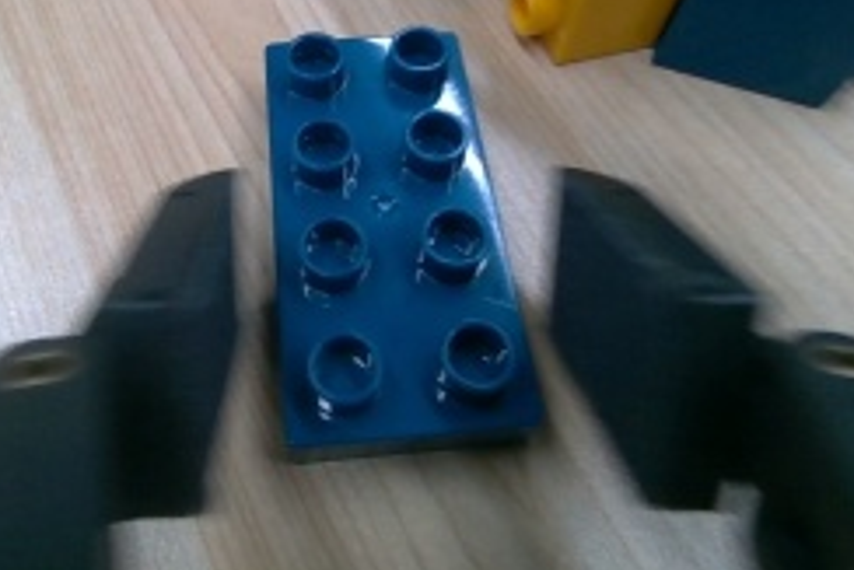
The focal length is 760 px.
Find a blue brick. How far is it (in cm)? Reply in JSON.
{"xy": [404, 354], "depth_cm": 8.5}
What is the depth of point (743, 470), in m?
0.069
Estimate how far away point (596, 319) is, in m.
0.079
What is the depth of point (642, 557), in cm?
9.3
